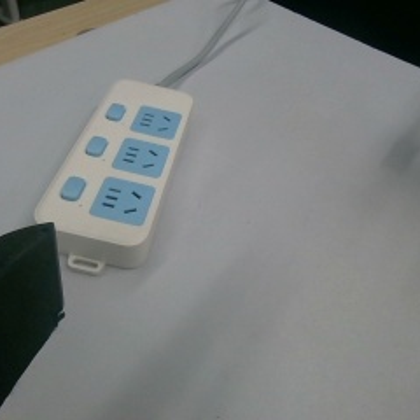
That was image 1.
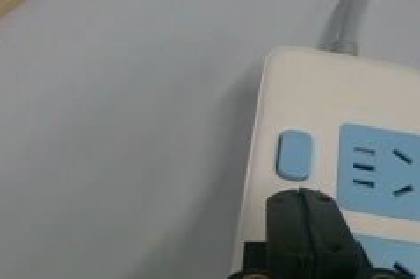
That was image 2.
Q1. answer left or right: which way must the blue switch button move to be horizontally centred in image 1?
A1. Right.

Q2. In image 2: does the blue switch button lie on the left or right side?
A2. Right.

